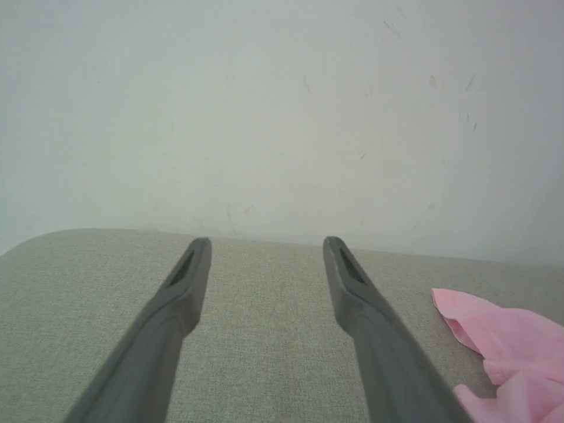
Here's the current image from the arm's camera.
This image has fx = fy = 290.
### Distance of the spot at (456, 137) from the lens, in inches? Leave out the unit.
19.7

### Distance of the spot at (558, 230) relative to the spot at (407, 79), in inches? Leave out the unit.
18.1

### depth from camera for the spot at (371, 376)
(Unit: inches) Leave out the unit.
2.6

### Distance of the spot at (456, 137) relative to the spot at (5, 214), in inches? Leave out the unit.
35.3

### What's the distance from my viewpoint to the spot at (439, 79), in inches? Leave out the unit.
18.0

### What's the as-the-crow-flies distance from the spot at (281, 157) to the spot at (439, 79), in inches? Leave out the unit.
11.3

